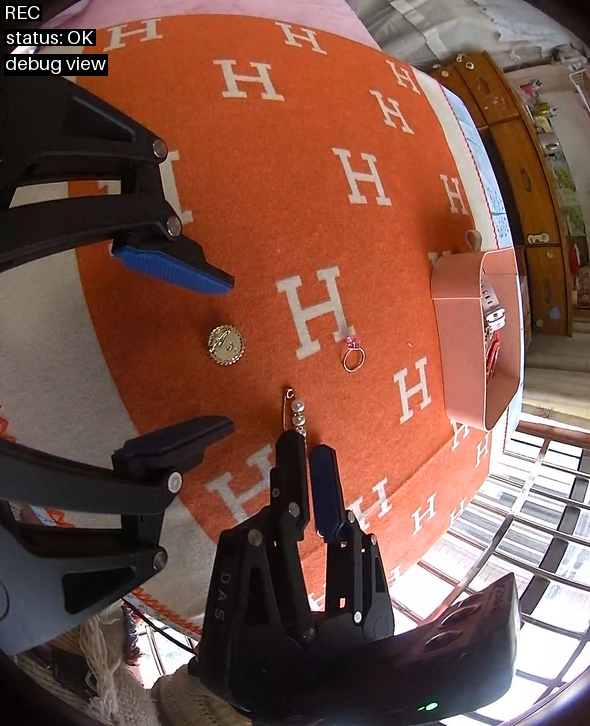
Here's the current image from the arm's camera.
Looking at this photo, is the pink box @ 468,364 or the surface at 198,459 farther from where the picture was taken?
pink box @ 468,364
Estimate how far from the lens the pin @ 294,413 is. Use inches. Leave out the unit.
6.3
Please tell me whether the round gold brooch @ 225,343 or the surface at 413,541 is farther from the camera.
surface at 413,541
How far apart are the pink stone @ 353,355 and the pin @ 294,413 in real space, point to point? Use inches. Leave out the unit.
2.2
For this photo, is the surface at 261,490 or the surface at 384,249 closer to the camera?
surface at 261,490
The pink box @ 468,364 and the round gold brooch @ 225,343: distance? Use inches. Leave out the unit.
7.9
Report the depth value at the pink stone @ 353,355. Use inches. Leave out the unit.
7.2
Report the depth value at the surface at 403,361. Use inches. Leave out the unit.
8.3
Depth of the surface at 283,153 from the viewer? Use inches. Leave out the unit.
5.5
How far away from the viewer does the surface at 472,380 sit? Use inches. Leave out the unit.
8.5
